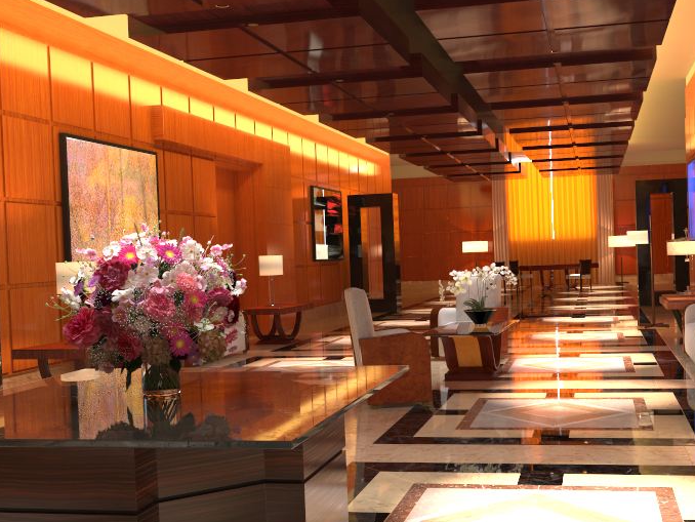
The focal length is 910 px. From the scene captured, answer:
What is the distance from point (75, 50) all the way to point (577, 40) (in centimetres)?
522

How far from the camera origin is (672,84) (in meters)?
16.6

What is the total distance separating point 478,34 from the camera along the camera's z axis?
8.55 metres

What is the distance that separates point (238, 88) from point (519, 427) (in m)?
9.26

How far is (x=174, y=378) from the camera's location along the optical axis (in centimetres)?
346

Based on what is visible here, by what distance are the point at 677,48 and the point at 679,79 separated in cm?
274

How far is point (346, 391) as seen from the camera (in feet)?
11.0

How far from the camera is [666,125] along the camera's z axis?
22383 millimetres

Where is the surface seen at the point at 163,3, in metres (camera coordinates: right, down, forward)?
(-1.45, -2.03, 7.31)

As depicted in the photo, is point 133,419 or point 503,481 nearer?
point 133,419

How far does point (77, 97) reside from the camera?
975cm

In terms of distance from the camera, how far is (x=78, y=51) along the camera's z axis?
985 cm

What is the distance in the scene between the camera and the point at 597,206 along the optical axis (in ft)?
94.7

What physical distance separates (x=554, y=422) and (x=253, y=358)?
5630 mm

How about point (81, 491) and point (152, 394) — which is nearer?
point (81, 491)

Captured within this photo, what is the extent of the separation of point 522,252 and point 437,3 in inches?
891

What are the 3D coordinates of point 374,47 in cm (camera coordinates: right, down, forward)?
(27, -211, 901)

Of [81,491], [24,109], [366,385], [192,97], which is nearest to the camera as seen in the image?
[81,491]

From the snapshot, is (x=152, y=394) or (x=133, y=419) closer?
(x=133, y=419)

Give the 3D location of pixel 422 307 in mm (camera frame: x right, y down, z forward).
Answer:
(1695, 1036, 20309)

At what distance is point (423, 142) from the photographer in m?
16.9

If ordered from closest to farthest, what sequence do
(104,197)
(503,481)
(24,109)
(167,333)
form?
(167,333) < (503,481) < (24,109) < (104,197)

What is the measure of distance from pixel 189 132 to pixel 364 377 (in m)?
8.83
